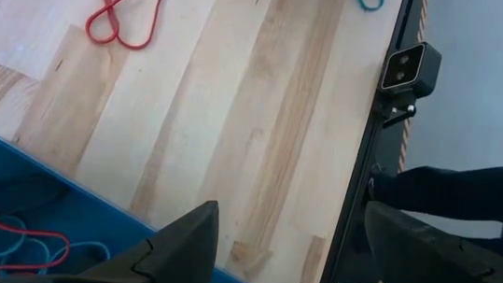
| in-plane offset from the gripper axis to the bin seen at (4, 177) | 18.7 cm to the left, 2.4 cm down |
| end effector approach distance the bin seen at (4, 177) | 8.8 cm |
